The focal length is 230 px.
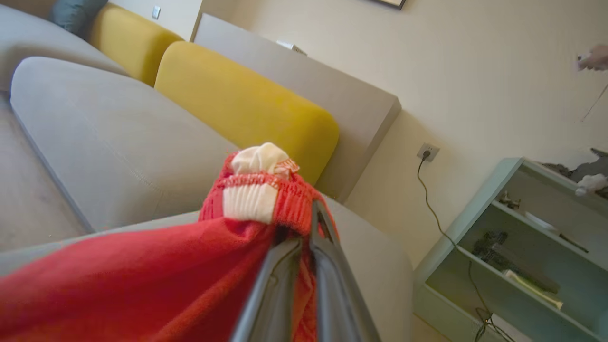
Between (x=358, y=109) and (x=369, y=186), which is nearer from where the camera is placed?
(x=358, y=109)

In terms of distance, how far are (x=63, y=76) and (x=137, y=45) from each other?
0.641 meters

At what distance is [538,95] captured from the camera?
99.4 cm

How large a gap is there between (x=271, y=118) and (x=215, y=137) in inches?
9.15

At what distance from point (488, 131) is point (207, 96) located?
1.314 meters

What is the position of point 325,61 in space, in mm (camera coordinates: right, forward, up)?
(131, 1440, 661)

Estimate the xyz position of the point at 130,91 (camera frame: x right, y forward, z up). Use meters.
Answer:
(-0.717, 0.948, 0.321)

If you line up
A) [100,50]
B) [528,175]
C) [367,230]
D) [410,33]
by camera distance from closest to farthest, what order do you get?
[367,230], [528,175], [410,33], [100,50]

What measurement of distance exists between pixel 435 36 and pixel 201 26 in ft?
4.594

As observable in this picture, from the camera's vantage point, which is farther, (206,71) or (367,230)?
(206,71)

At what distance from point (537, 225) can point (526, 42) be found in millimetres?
812

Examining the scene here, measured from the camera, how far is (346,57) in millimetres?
1381

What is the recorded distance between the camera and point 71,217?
71.7 centimetres

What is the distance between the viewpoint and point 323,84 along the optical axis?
112.7cm

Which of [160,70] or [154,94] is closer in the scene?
[154,94]

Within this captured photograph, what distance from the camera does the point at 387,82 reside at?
128.1cm

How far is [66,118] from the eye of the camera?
629mm

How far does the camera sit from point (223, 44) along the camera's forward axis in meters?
1.408

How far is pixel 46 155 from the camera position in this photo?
68.2 centimetres

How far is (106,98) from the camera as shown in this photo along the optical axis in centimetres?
78.9

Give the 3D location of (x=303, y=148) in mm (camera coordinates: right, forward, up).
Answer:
(0, 897, 79)

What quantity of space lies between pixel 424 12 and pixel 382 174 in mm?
877

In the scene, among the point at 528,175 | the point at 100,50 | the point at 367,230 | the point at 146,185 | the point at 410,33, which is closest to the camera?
the point at 146,185
